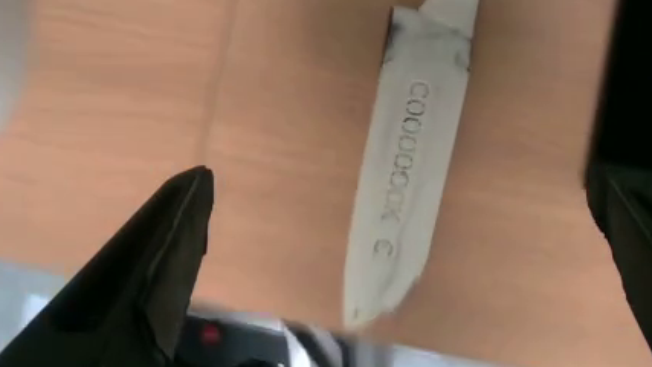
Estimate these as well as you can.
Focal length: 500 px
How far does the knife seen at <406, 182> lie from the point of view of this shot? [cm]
About 26.2 centimeters
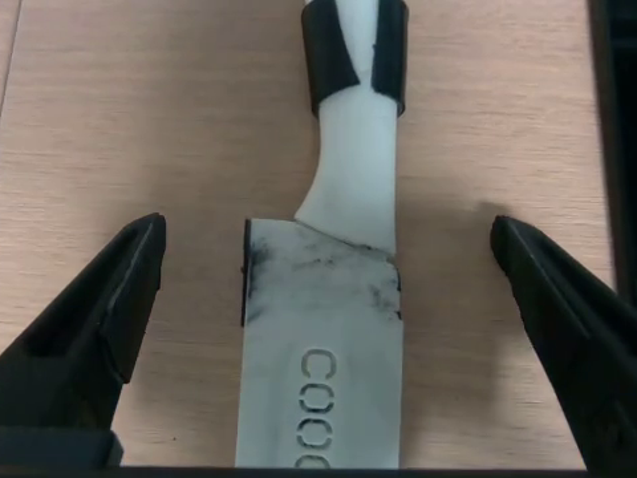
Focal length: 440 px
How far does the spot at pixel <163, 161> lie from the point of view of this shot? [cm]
About 15.3 centimeters
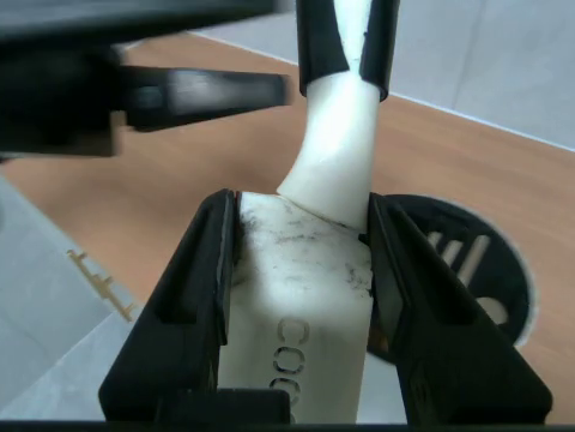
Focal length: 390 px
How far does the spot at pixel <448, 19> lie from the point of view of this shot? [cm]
About 65.1 centimeters
